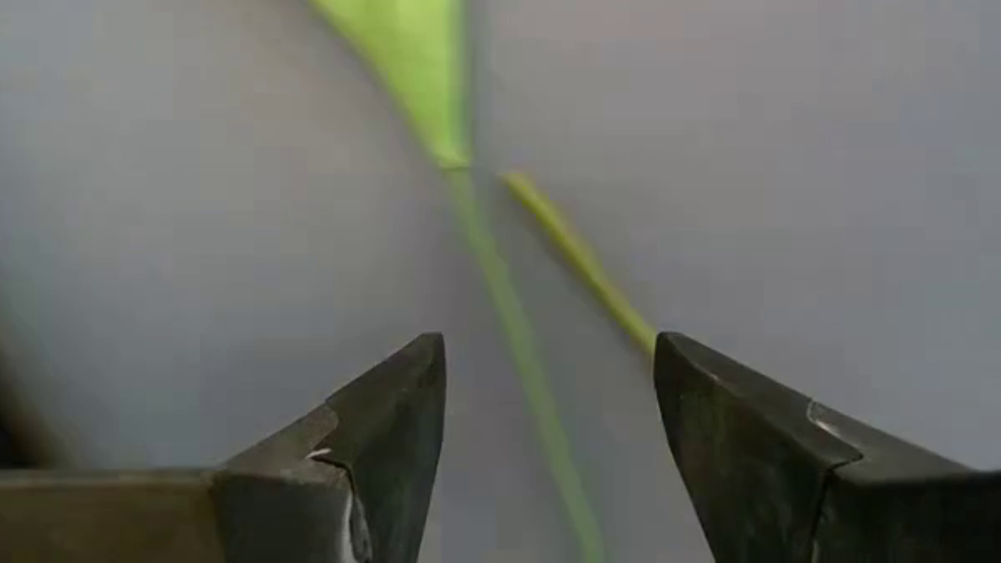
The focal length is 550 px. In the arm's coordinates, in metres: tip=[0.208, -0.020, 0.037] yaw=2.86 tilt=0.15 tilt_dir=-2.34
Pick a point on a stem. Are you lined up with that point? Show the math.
Stem: at (504, 321)
Going straight down, the gripper lands at: (525, 298)
Offset right in the picture: about -0.005 m
Offset up in the picture: about -0.007 m
Picture right, in the arm's axes = (cos(yaw), sin(yaw)) = (cos(2.86), sin(2.86)) = (-0.961, 0.278)
Picture up, in the arm's axes = (-sin(yaw), cos(yaw)) = (-0.278, -0.961)
Move = offset right * picture right + offset up * picture up = -0.005 * (-0.961, 0.278) + (-0.007) * (-0.278, -0.961) = (0.007, 0.005) m
Goal = tip + move = (0.208, -0.020) + (0.007, 0.005) = (0.215, -0.015) m
Length of the move = sqrt(0.007^2 + 0.005^2) = 0.009 m
Lined up (within 0.02 m)? 0.009 < 0.02, so yes
